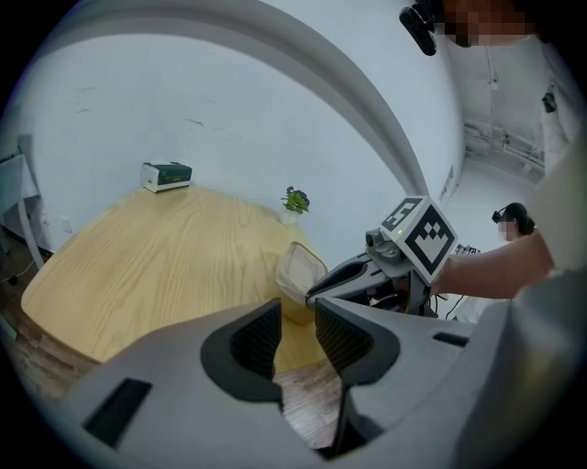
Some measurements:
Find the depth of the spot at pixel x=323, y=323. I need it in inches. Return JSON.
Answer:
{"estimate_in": 3.7}
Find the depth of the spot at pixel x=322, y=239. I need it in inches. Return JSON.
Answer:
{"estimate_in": 39.4}
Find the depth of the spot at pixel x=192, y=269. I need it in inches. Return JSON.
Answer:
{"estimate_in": 7.6}
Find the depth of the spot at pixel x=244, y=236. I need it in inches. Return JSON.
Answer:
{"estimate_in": 13.8}
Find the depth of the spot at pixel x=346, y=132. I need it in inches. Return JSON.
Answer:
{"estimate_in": 25.0}
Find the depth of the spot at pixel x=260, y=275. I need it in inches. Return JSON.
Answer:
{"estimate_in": 10.3}
